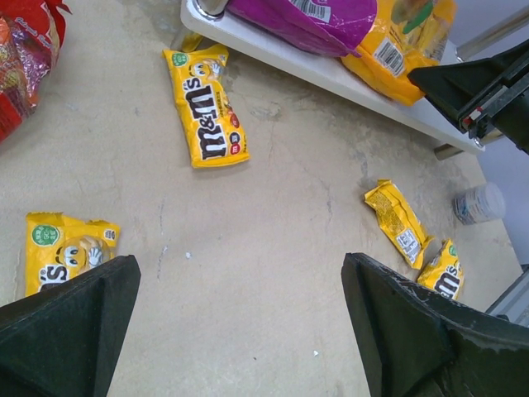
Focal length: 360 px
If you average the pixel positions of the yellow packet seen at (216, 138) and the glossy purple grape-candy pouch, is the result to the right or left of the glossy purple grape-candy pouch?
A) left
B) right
A
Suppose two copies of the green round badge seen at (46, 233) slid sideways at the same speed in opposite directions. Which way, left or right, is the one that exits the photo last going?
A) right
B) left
A
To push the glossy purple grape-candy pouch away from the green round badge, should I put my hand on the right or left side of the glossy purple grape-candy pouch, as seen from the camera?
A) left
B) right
A
